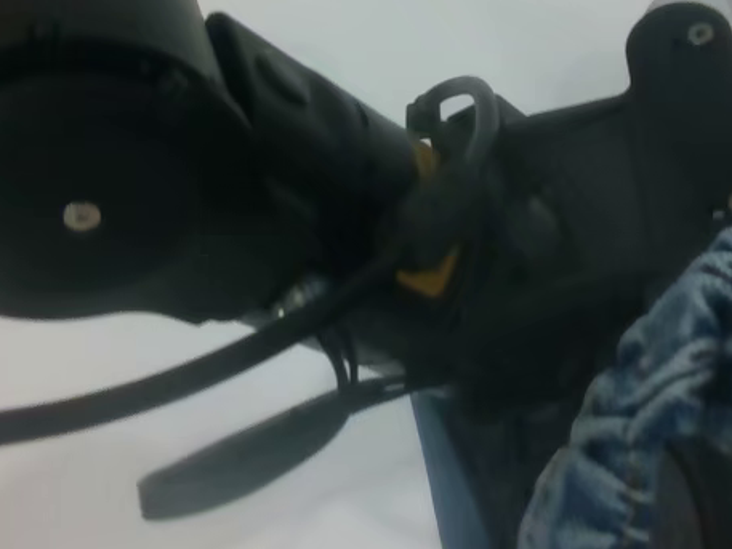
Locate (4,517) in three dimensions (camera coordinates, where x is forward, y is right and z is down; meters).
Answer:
(0.470, -0.170, 0.114)

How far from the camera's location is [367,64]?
1.492 ft

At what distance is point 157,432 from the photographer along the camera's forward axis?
0.443 metres

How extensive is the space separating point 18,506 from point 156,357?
3.81 inches

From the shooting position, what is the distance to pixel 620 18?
0.400 m

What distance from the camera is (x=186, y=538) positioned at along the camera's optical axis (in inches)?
16.39

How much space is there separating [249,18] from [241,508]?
9.77 inches

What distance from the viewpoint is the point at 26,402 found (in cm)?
48.9

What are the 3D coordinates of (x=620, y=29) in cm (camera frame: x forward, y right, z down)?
(39.8, 10.5, -10.1)

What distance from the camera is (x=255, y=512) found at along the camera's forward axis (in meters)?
0.405

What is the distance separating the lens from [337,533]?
38.4cm

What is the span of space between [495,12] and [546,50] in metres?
0.035

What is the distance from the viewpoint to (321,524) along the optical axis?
38.8 centimetres

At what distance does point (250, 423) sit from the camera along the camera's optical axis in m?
0.418

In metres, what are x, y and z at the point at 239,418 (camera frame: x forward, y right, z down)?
(0.424, -0.054, 0.062)
